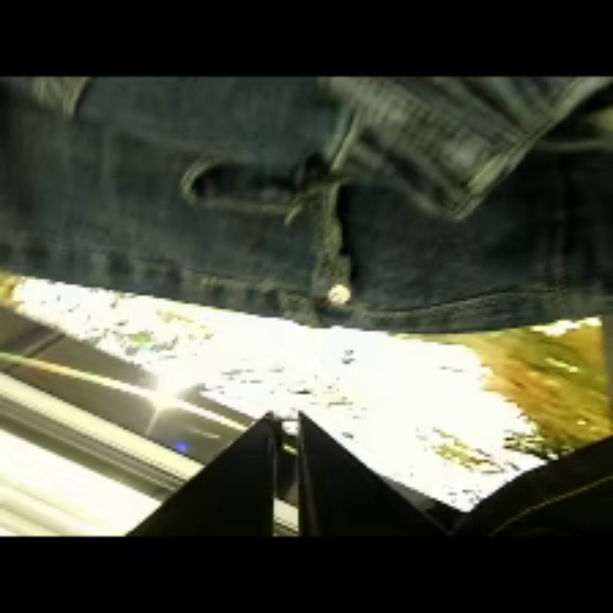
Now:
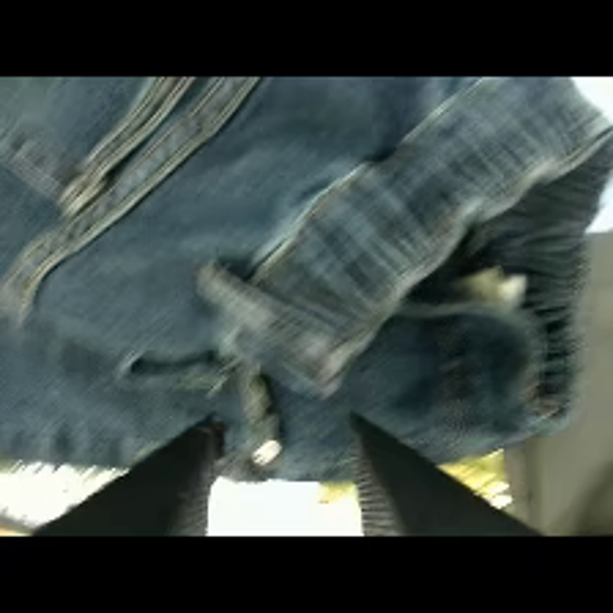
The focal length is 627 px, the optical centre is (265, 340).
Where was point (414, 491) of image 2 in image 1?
on the gripper
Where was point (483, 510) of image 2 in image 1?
on the gripper
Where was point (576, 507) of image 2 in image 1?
out of view
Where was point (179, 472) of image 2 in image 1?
on the gripper
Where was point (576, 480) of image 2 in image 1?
out of view
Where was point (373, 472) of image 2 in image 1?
on the gripper
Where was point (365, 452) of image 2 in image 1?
on the gripper
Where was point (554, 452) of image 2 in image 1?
out of view
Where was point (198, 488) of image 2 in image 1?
on the gripper
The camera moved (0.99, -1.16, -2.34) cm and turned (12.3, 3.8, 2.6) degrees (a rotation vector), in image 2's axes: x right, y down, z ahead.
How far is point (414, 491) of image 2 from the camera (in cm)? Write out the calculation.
In image 1: it moves with the camera, so can't triangulate
Estimated depth ≈ 14.0 cm
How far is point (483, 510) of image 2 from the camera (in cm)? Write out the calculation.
In image 1: it moves with the camera, so can't triangulate
Estimated depth ≈ 13.0 cm
